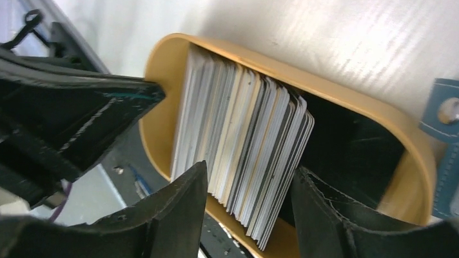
The gripper lines up with the tan tray at 406,202 by moving to the right.
Vertical direction of the card holder at 367,126 from the tan tray at 406,202 in the frame: up
the way the card holder at 367,126 has to move sideways to be horizontally centred in the shot: left.
